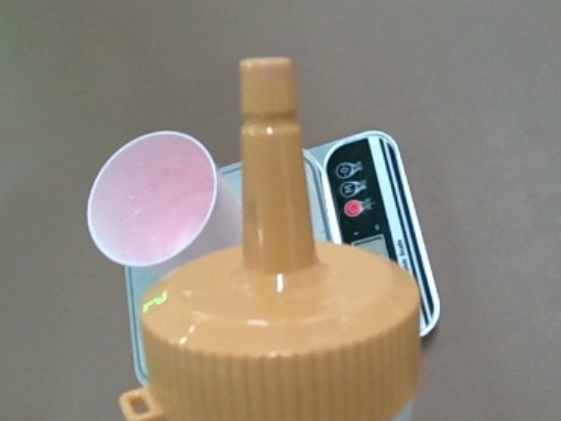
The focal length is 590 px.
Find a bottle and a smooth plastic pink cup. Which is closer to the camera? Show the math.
Bottle: pixel (284, 336), depth ~ 8.7 cm
Smooth plastic pink cup: pixel (162, 211), depth ~ 32.4 cm
Comparison: 8.7 < 32.4
Closer: bottle
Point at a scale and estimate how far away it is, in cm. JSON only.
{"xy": [361, 200], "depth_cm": 38.9}
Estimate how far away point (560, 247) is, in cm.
37.3
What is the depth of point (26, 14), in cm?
53.7
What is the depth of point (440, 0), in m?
0.44
